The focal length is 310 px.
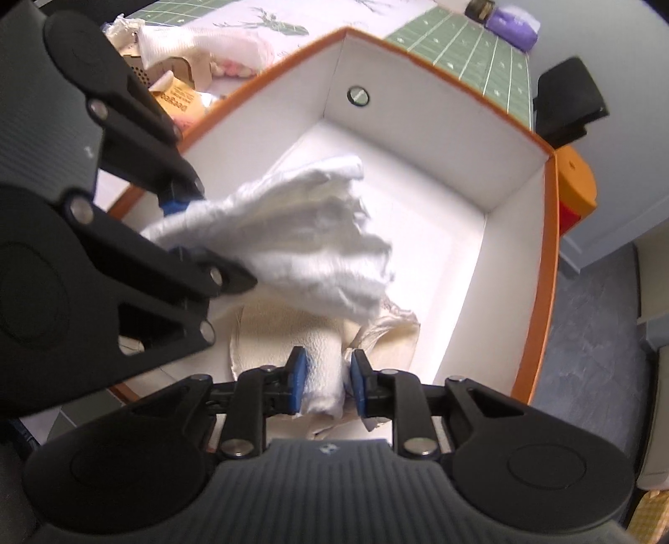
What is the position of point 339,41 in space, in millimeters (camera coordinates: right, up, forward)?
(8, 203, 208)

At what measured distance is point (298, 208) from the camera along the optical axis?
0.12 meters

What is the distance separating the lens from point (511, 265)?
207mm

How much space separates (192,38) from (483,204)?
349 mm

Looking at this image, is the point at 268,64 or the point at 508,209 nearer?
the point at 508,209

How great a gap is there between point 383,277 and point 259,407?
0.265 ft

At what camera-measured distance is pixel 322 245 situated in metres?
0.13

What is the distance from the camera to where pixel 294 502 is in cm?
4.2

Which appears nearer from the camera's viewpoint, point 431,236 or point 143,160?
point 143,160

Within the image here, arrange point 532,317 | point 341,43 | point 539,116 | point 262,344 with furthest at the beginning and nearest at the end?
point 539,116, point 341,43, point 262,344, point 532,317

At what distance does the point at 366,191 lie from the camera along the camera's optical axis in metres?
0.28

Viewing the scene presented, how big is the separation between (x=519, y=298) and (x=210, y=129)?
210 millimetres

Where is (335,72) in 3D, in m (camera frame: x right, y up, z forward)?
(0.005, 0.196, 0.246)

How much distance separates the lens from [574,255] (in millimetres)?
1184

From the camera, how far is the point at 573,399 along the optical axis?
43.20 inches

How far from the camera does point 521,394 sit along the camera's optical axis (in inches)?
4.97

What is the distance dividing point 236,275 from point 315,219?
4.2 centimetres

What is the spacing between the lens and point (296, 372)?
0.11m

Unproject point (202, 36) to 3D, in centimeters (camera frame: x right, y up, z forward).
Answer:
(-12.9, 24.9, 22.5)

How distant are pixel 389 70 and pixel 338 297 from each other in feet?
0.69

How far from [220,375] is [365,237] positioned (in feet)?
0.48

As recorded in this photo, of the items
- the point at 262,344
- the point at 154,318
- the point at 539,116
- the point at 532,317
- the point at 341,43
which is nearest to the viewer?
the point at 154,318
